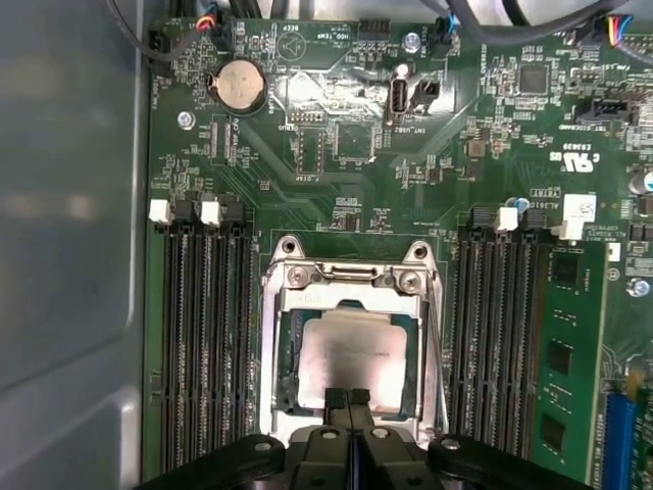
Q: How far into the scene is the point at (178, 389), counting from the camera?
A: approximately 0.177 meters
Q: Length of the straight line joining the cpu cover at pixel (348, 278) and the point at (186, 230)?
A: approximately 0.069 meters
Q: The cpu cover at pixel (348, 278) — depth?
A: approximately 0.168 meters
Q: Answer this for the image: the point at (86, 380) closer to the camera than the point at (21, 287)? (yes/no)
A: no
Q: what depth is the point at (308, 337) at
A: approximately 0.166 meters
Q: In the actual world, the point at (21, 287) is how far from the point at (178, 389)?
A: approximately 0.086 meters
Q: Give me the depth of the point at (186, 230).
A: approximately 0.163 meters
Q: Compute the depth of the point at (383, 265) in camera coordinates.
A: approximately 0.167 meters
